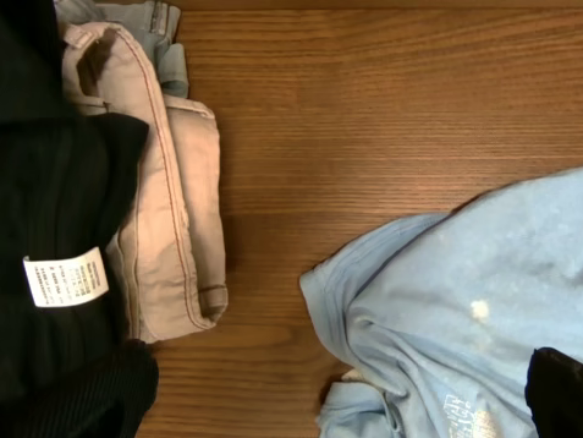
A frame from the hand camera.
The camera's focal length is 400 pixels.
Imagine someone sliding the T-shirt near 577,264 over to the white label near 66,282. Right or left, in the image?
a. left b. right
a
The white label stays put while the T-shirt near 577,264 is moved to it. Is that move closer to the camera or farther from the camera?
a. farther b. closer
b
